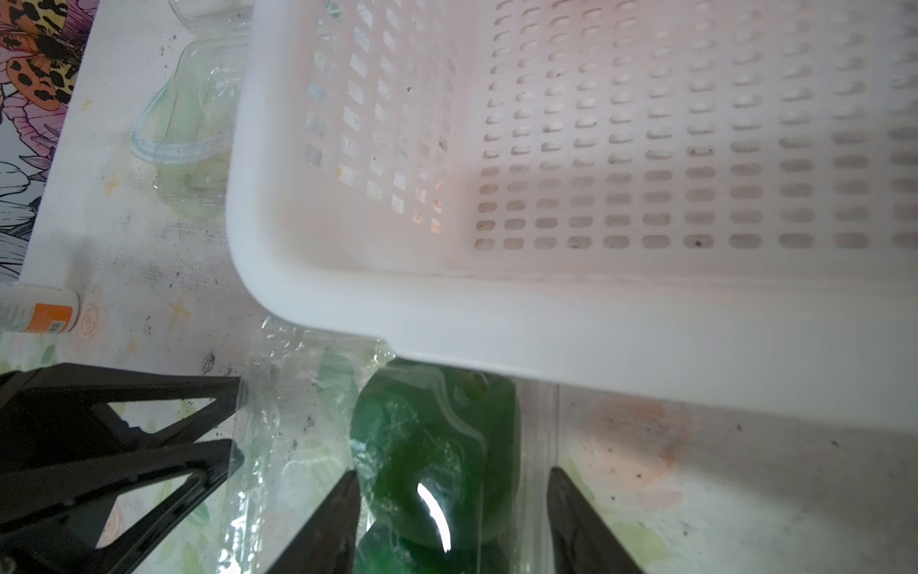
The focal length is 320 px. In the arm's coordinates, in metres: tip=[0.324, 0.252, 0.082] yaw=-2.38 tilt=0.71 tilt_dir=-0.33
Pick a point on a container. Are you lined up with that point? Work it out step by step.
Container: pixel (597, 194)
Spot straight below the gripper: (505, 428)
Gap right in the image ≈ 0.049 m
Gap up in the image ≈ 0.107 m
Image right, in the arm's axes = (cos(yaw), sin(yaw)) = (cos(-2.38), sin(-2.38)) = (-0.724, -0.690)
Image up, in the arm's axes = (-sin(yaw), cos(yaw)) = (0.690, -0.724)
Move = gap right × image right + gap up × image up = 0.049 × (-0.724, -0.690) + 0.107 × (0.690, -0.724) = (0.038, -0.111) m
New position = tip + move = (0.324, 0.252) + (0.038, -0.111) = (0.362, 0.141) m
Distance to move = √(0.038² + (-0.111)²) = 0.117 m
Lined up (within 0.02 m)? 0.117 ≥ 0.02, so no
